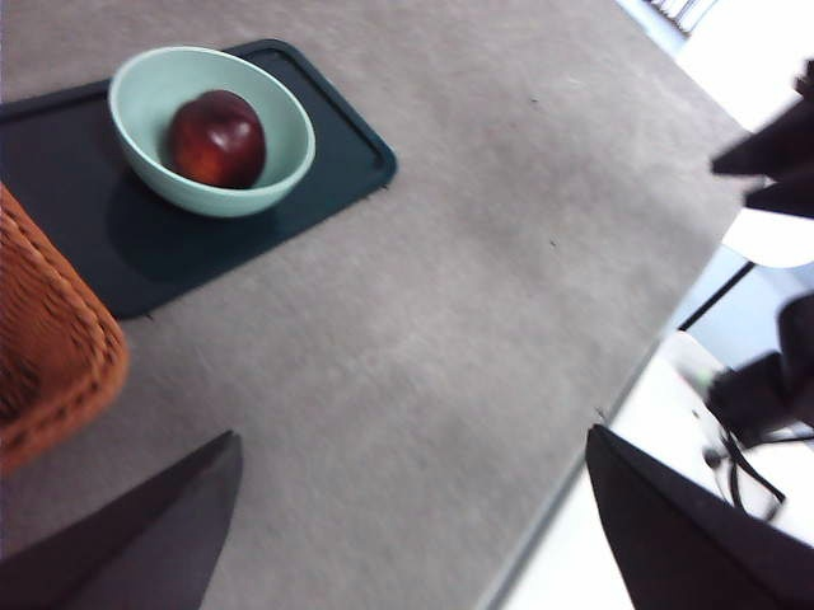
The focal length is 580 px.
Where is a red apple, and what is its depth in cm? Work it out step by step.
Pixel: (216, 130)
Endpoints: (168, 139), (263, 139)
Size in pixels = 263 - 168 = 95 px
Actual size ≈ 5.8 cm
Depth = focal length * actual size / size in pixels = 580 * 5.8 / 95 = 35.4 cm
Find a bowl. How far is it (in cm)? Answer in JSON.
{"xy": [157, 81], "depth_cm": 38.2}
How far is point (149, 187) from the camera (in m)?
0.384
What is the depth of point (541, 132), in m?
0.617
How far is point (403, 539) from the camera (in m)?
0.343
